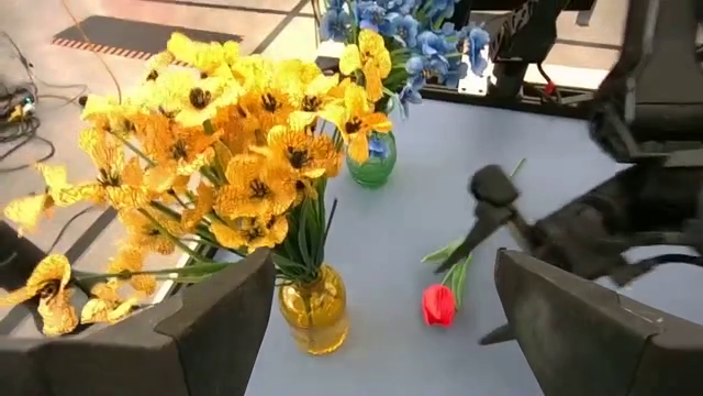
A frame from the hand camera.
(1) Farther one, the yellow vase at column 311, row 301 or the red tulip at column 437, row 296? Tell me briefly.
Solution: Farther: the red tulip
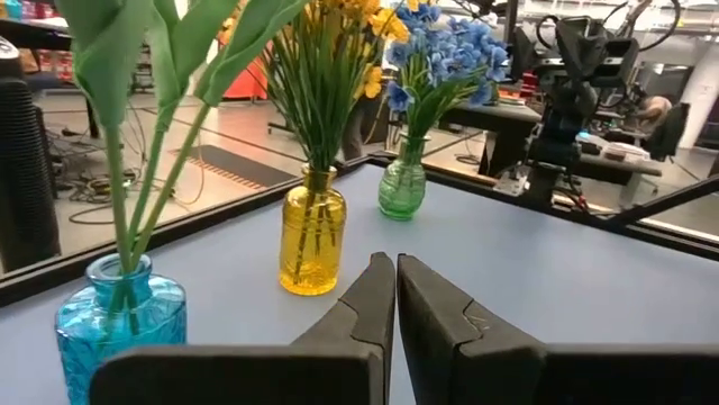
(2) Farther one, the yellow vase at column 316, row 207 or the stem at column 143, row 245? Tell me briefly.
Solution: Farther: the yellow vase
